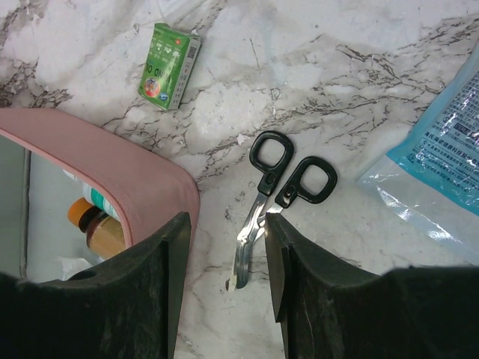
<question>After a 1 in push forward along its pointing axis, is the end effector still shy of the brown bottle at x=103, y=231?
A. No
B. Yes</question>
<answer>B. Yes</answer>
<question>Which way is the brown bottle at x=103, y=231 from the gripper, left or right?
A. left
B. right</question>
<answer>A. left</answer>
